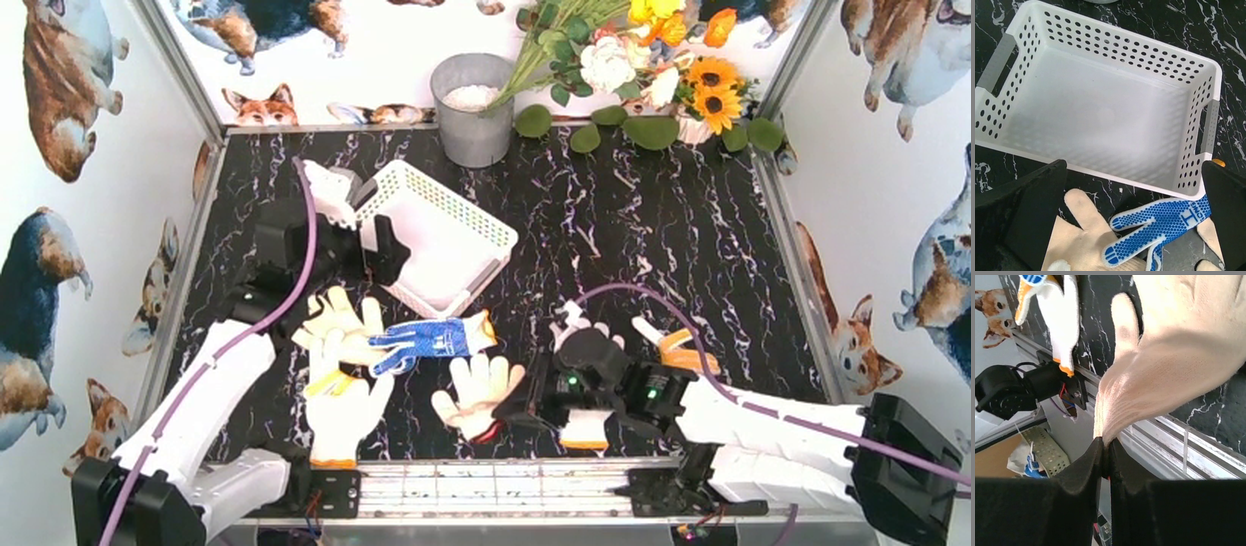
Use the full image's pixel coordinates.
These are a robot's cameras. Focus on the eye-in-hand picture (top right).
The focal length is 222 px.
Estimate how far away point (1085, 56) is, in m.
0.373
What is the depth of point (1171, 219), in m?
0.301
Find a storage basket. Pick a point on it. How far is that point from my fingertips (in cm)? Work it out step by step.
Where the fingertips would meet: pixel (1133, 165), depth ≈ 14.9 cm
Storage basket: pixel (1128, 52), depth ≈ 34.6 cm
Ahead = object depth - fingertip depth = 34.6 - 14.9 = 19.7 cm
Right of the fingertips ≈ -1.0 cm
Down from the fingertips ≈ -15.2 cm
Straight-line distance = √(ahead² + right² + down²) = √(19.7² + (-1.0)² + (-15.2)²) = 24.9 cm
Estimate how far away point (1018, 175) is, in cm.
31.4
